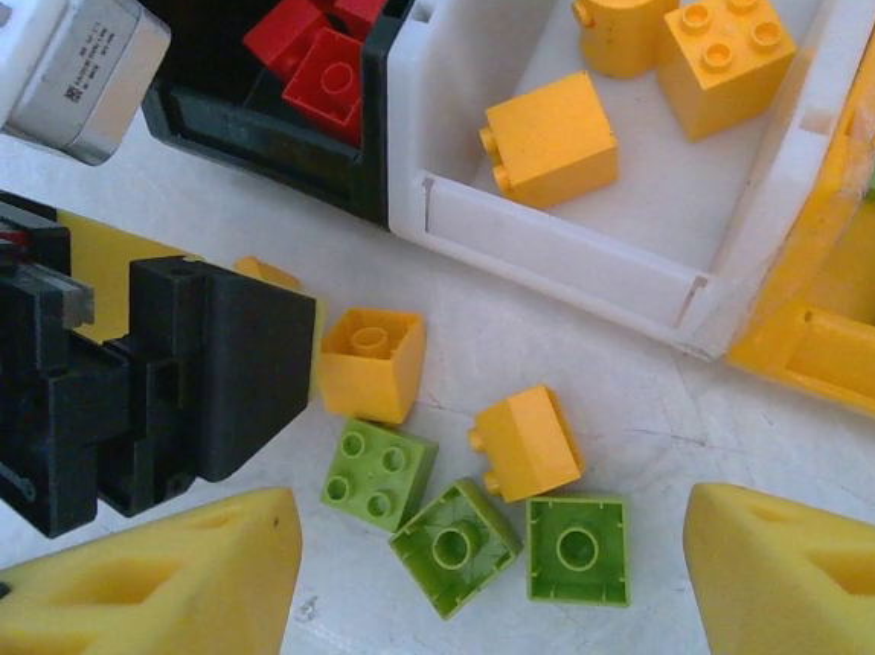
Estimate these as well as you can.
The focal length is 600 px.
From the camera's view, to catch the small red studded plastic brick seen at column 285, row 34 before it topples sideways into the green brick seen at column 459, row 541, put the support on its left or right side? right
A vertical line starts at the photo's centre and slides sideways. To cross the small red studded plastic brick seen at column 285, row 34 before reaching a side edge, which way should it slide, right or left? left
